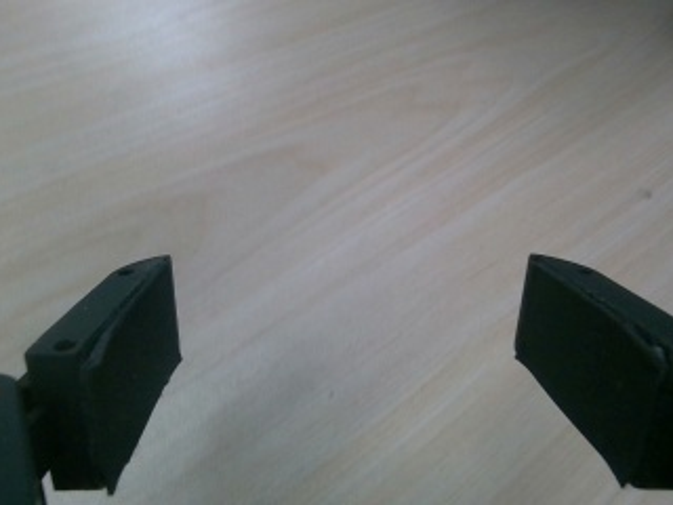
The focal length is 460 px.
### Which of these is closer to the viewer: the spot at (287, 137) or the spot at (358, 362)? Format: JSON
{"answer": "spot at (358, 362)"}

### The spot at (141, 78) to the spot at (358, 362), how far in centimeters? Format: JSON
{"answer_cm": 16.8}

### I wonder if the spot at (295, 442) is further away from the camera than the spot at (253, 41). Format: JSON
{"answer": false}

